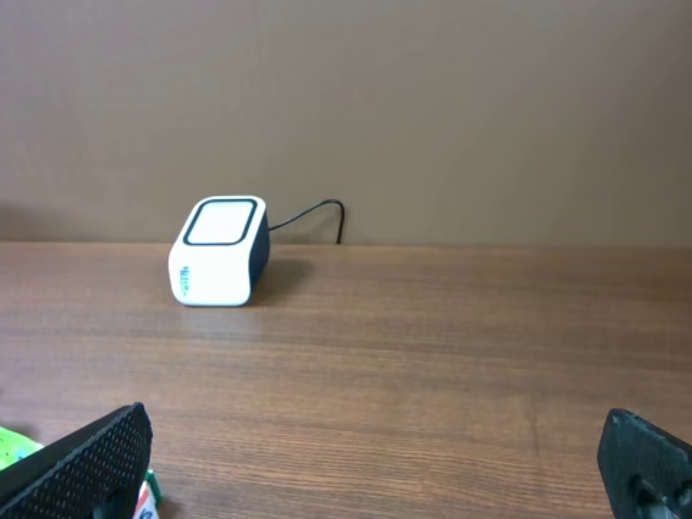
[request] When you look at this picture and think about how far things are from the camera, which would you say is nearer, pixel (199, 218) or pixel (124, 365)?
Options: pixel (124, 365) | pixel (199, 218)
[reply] pixel (124, 365)
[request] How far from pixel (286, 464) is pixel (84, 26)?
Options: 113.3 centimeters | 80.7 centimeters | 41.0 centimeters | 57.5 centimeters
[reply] 57.5 centimeters
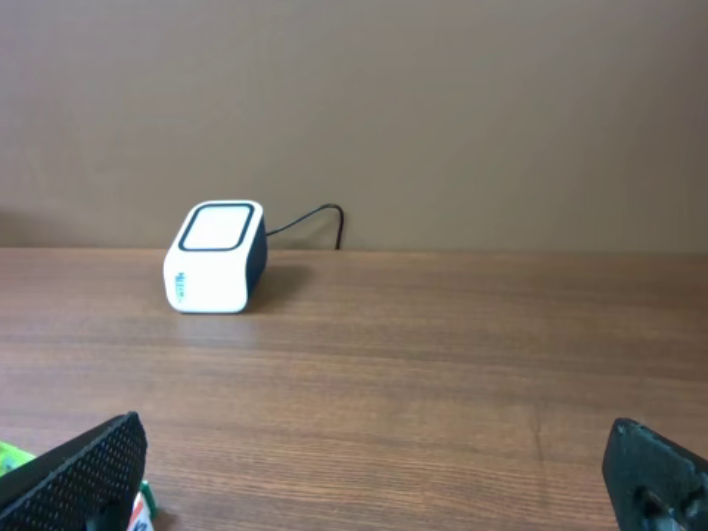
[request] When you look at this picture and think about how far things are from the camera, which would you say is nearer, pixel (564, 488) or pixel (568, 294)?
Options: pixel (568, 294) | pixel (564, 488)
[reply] pixel (564, 488)
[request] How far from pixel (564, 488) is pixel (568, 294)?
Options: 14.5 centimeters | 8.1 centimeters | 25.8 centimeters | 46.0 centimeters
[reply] 25.8 centimeters
